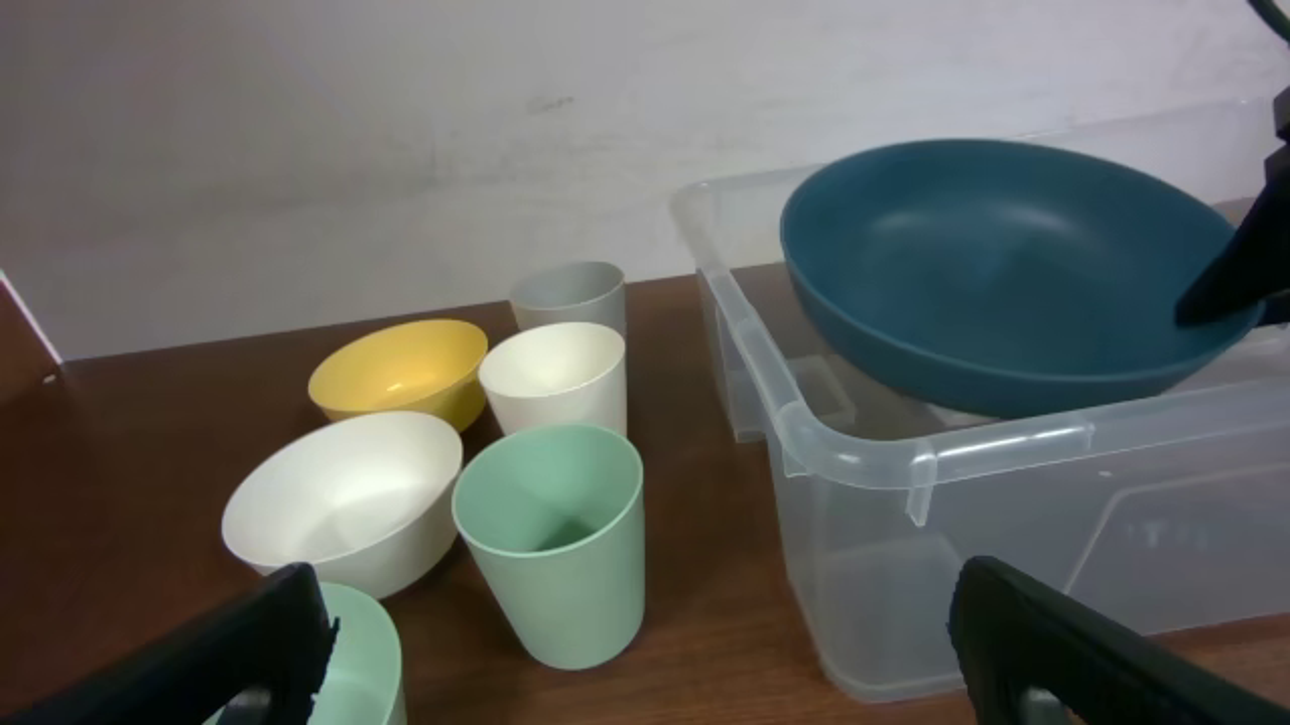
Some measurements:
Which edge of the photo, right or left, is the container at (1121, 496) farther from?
Left.
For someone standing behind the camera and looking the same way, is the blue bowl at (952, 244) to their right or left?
Right.
